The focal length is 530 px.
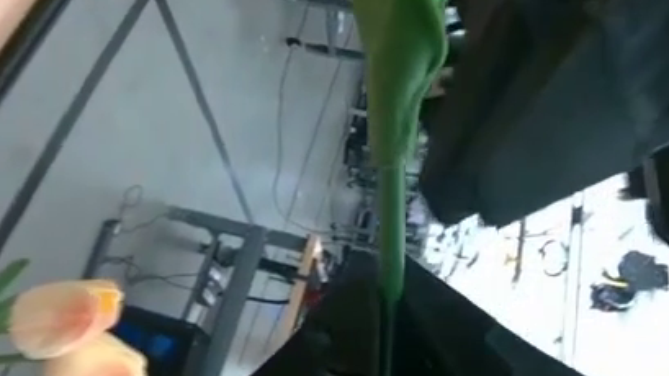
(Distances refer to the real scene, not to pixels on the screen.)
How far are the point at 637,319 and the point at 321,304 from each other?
4.38 m

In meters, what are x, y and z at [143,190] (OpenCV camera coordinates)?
(-0.917, 0.012, 2.519)

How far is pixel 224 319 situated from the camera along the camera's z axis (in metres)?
2.59

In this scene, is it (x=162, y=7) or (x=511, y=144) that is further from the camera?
(x=162, y=7)

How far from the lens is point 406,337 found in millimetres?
81

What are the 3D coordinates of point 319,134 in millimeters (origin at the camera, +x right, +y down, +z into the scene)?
(-157, -558, 5550)

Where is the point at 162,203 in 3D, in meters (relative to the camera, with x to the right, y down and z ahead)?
(-0.891, 0.080, 2.732)

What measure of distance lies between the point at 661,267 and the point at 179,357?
3472mm

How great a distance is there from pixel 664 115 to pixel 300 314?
2689 millimetres

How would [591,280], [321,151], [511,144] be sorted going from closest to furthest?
[511,144] → [591,280] → [321,151]

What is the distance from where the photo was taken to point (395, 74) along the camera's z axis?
0.08 m

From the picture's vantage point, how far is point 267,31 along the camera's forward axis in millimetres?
3587

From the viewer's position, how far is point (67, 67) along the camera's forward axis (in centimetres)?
183.1

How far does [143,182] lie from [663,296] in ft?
11.89

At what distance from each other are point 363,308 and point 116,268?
2.62 m

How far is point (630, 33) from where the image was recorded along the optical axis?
102 mm

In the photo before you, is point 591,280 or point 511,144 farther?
point 591,280

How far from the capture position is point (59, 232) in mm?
1995

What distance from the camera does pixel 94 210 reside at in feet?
7.11

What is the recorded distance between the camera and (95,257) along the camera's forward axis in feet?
7.41

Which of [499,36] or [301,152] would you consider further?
[301,152]

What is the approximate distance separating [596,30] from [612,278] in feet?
14.40

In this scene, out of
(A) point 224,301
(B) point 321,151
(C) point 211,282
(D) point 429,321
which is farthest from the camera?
(B) point 321,151
